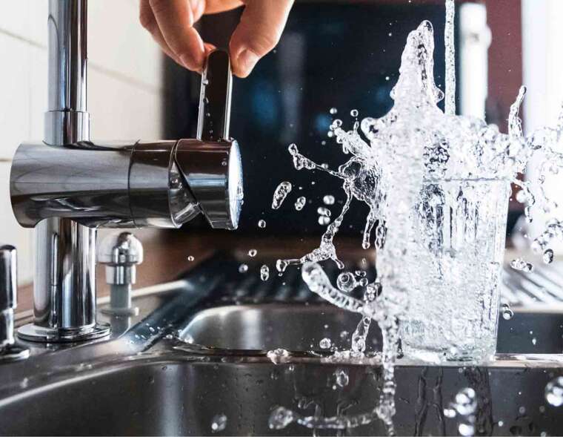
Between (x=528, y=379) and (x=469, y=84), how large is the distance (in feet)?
3.28

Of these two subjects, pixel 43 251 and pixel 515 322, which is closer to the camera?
pixel 43 251

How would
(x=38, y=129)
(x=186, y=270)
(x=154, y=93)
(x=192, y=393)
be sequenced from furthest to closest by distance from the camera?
(x=154, y=93)
(x=186, y=270)
(x=38, y=129)
(x=192, y=393)

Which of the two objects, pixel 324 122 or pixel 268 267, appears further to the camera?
pixel 324 122

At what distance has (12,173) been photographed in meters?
0.53

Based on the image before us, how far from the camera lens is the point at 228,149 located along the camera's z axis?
53 centimetres

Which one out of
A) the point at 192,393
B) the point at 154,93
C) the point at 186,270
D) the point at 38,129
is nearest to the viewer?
the point at 192,393

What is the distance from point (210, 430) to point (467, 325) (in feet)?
0.73

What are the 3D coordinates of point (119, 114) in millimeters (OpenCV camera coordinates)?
(-262, -168, 1161)

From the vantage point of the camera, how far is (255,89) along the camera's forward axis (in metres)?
1.48

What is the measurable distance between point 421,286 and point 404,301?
0.05 meters

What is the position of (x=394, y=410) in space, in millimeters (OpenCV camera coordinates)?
(87, 147, 552)

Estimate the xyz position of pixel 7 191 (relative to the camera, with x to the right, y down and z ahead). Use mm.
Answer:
(-296, -30, 776)

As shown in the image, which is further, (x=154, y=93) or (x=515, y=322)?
(x=154, y=93)

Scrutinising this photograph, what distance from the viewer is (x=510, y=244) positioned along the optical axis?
1.41m

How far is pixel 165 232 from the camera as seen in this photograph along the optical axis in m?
1.38

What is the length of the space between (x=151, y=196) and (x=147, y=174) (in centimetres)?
2

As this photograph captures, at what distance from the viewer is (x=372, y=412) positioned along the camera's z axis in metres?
0.56

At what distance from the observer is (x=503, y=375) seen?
1.81 ft

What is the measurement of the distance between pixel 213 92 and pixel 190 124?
863 millimetres

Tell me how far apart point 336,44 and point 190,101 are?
323 mm

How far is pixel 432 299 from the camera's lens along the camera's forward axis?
1.96 feet

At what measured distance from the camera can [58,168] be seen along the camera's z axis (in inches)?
20.9
